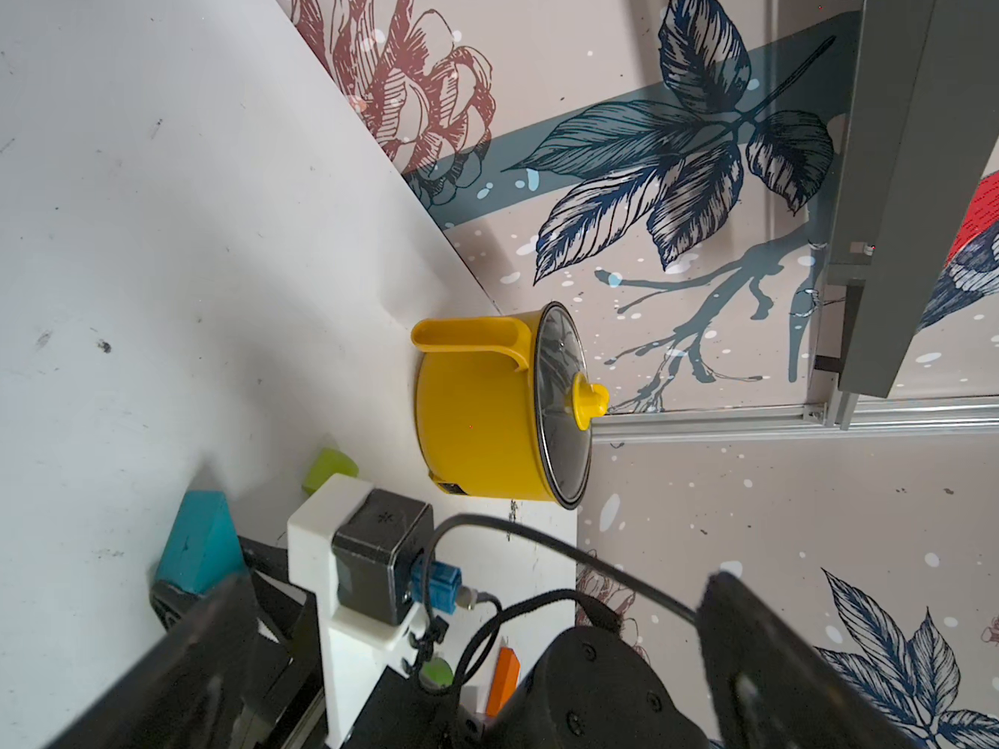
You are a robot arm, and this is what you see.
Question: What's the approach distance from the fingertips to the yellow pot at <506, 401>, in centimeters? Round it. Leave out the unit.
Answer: 27

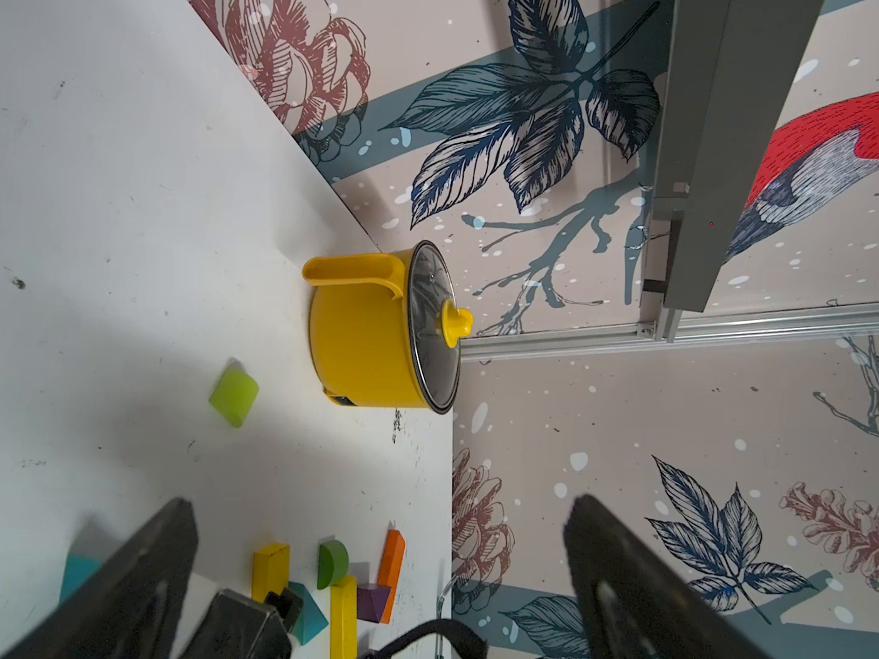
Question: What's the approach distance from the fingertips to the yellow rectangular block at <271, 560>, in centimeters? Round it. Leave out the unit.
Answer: 14

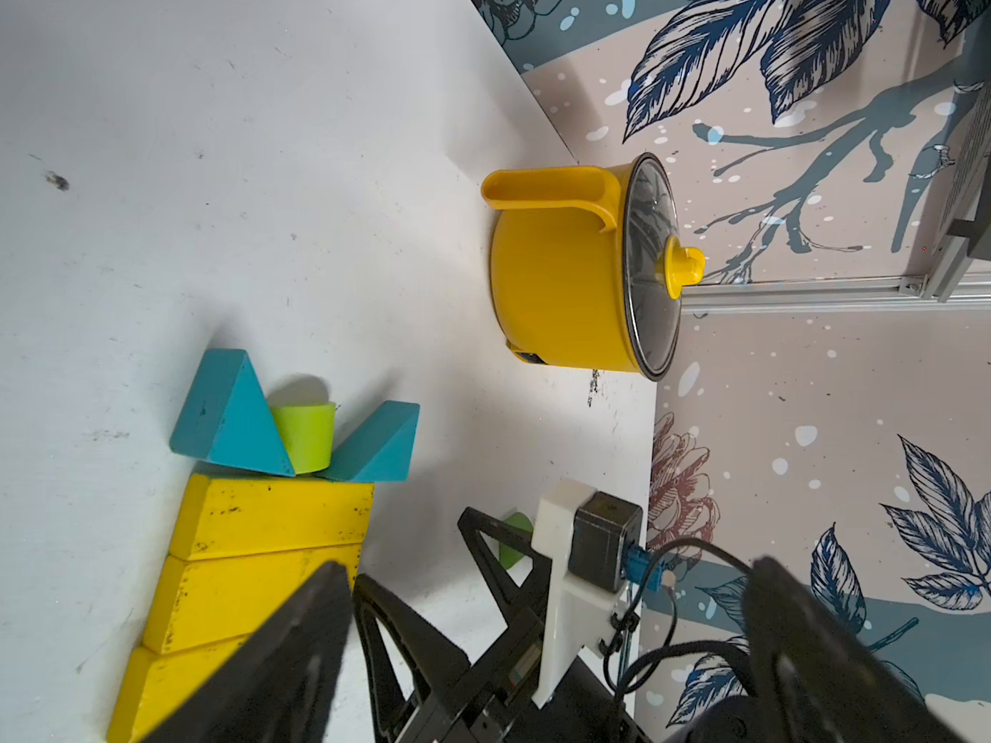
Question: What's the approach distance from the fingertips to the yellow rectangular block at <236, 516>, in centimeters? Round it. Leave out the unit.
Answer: 8

